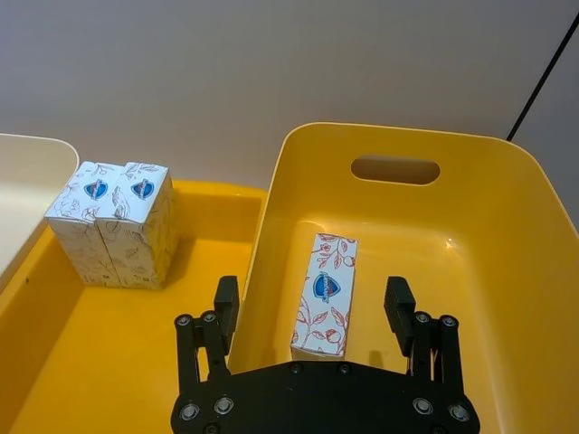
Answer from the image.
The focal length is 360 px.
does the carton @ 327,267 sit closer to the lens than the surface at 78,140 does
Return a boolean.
True
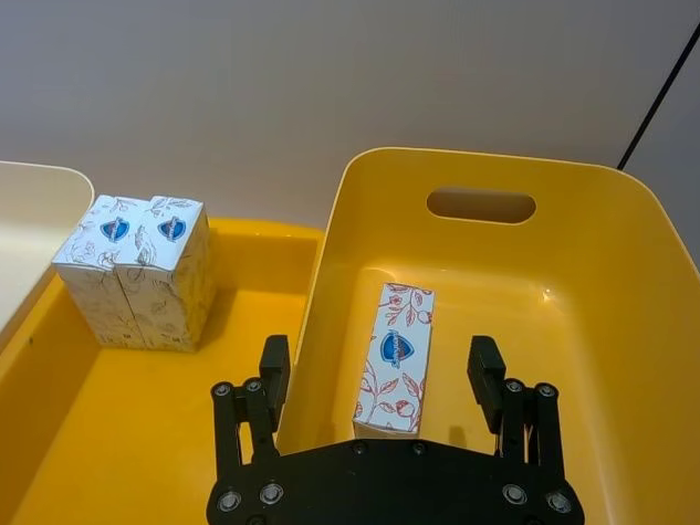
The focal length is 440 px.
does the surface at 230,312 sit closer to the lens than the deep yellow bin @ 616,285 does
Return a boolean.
False
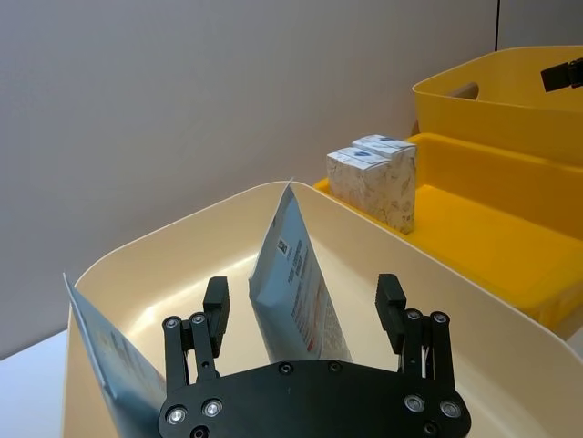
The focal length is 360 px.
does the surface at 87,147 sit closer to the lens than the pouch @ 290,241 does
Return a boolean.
False
